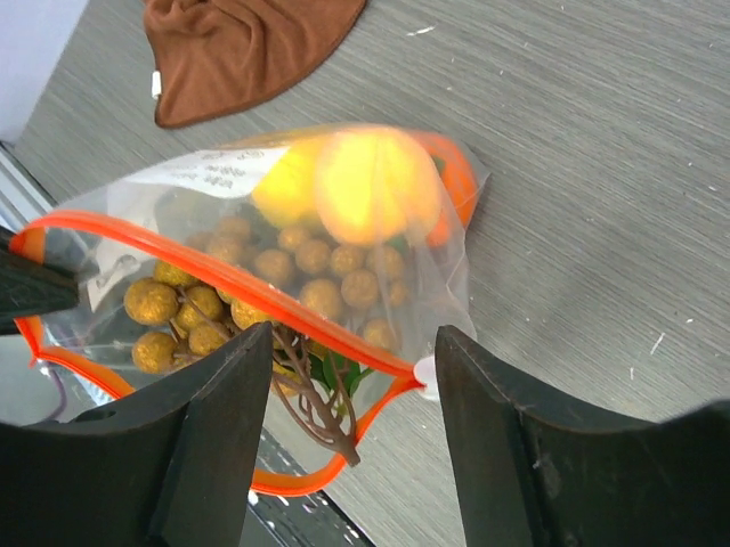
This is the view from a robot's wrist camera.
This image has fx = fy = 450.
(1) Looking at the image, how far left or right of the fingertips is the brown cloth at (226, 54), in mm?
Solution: 135 mm to the left
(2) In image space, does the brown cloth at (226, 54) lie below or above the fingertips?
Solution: above
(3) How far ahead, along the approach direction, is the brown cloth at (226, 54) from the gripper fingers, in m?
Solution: 0.39 m
